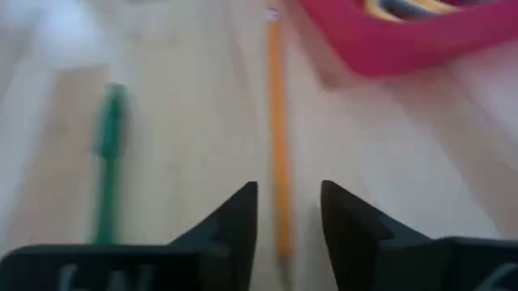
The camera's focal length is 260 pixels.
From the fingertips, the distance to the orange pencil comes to 11.3 centimeters.
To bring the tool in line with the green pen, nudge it left.
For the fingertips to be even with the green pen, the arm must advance 5.4 centimeters.
